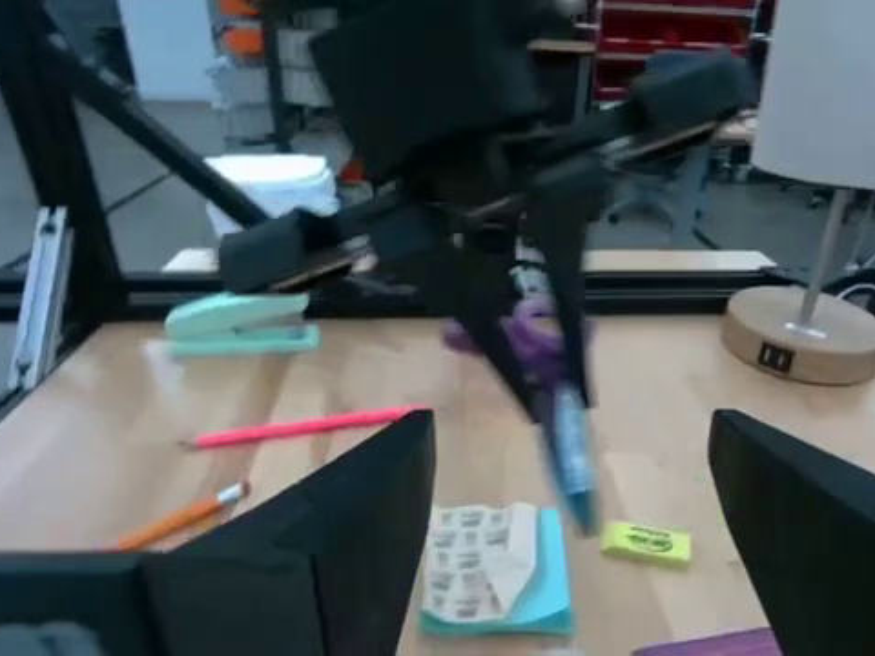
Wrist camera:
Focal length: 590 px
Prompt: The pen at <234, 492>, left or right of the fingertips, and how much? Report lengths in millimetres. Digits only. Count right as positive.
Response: -179

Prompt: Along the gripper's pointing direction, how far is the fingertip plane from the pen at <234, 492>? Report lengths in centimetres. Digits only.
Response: 19.8

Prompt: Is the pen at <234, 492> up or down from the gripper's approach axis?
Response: down

